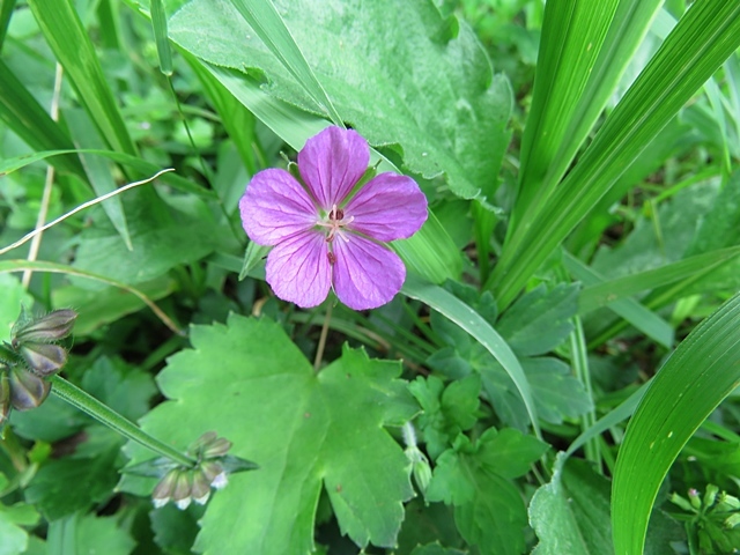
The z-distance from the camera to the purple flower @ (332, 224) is 5.9 inches.
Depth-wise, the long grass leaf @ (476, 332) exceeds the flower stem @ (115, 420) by 0.8 inches.
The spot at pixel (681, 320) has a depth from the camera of 7.9 inches.
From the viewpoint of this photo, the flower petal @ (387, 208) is 5.5 inches away.
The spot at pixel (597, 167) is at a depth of 5.8 inches.
